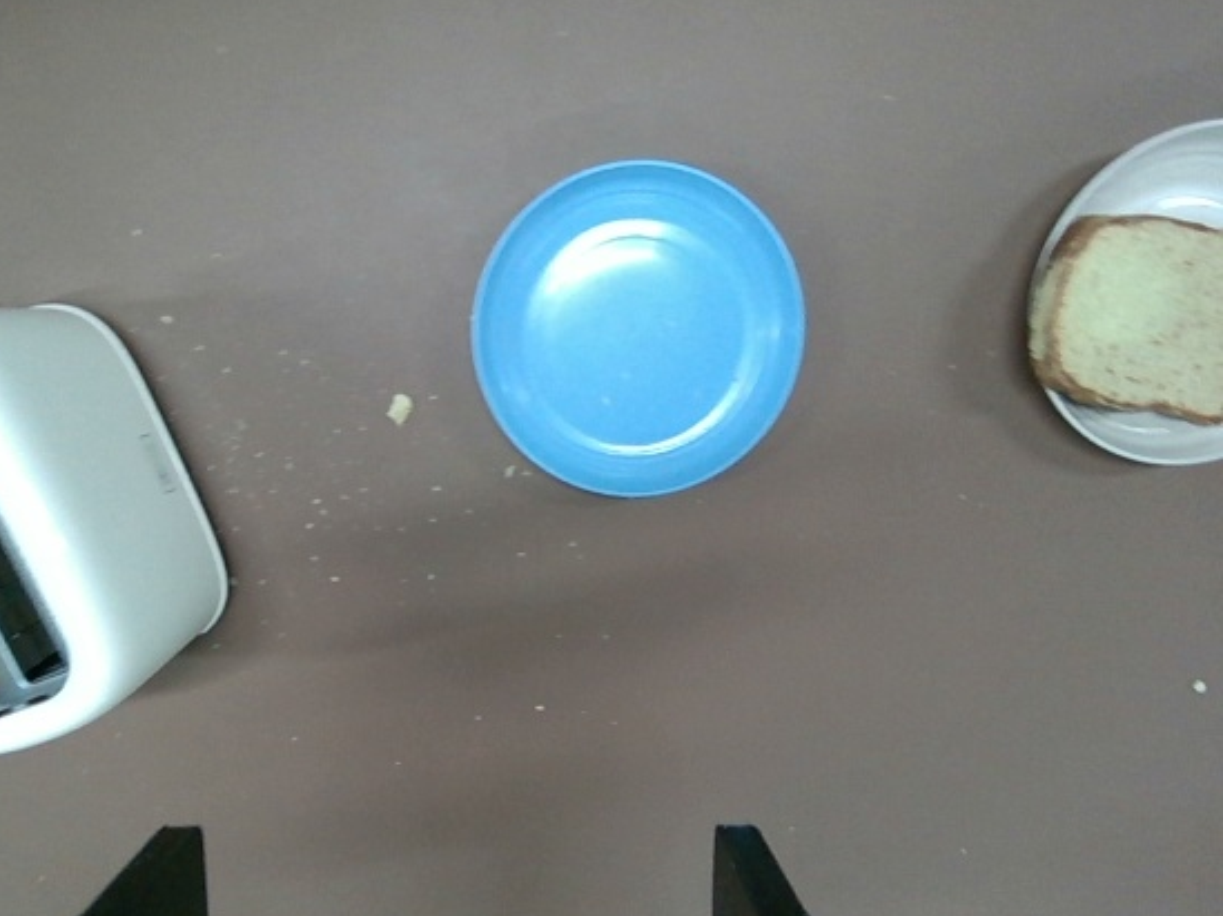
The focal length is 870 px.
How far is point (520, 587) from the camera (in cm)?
58.0
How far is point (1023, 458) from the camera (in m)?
0.552
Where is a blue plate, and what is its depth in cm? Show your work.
Location: (636, 319)
Edges: (638, 161), (638, 495)
Size in the image = 495 - 161 = 334 px
Physical size ≈ 19.8 cm
Depth = focal length × physical size / size in the image = 870 × 19.8 / 334 = 51.6 cm
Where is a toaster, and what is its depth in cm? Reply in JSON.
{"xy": [12, 420], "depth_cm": 41.1}
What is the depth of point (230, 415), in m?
0.557
